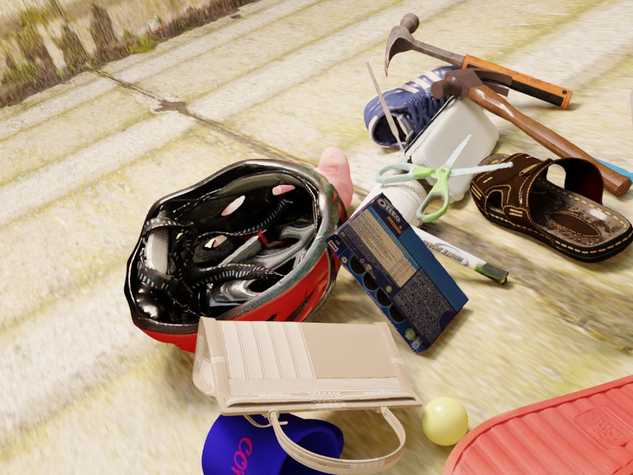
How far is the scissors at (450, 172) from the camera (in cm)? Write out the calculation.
Edges: (422, 221), (508, 161)
True size parallel to the image plane ≈ 13.0 cm
Apparent size = √((508 - 422)² + (221 - 161)²) = 105 px
Focal length ≈ 650 px
Distance from the camera = focal length × true size / apparent size = 650 × 13.0 / 105 = 80.5 cm
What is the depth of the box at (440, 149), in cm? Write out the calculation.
Edges: (472, 102), (417, 165)
True size parallel to the image plane ≈ 12.4 cm
Apparent size = √((472 - 417)² + (165 - 102)²) = 84 px
Distance from the camera = focal length × true size / apparent size = 650 × 12.4 / 84 = 96.0 cm
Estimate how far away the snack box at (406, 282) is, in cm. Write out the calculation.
Edges: (352, 214), (445, 328)
True size parallel to the image plane ≈ 15.1 cm
Apparent size = √((445 - 352)² + (328 - 214)²) = 147 px
Distance from the camera = focal length × true size / apparent size = 650 × 15.1 / 147 = 66.8 cm
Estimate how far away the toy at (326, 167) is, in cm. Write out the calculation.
Edges: (226, 206), (352, 199)
True size parallel to the image plane ≈ 17.4 cm
Apparent size = √((352 - 226)² + (206 - 199)²) = 126 px
Distance from the camera = focal length × true size / apparent size = 650 × 17.4 / 126 = 89.8 cm
